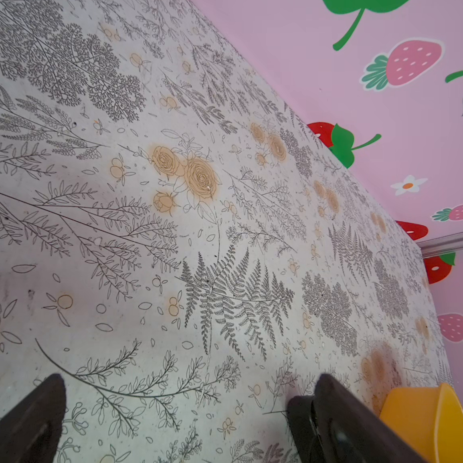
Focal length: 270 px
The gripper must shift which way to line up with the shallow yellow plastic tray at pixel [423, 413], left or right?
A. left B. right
B.
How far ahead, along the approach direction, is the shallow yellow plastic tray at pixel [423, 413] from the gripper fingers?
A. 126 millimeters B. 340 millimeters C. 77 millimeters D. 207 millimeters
A.
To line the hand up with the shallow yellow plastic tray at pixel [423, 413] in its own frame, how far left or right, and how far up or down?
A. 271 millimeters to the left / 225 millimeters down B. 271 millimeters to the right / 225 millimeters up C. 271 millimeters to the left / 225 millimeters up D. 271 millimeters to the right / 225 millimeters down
D.
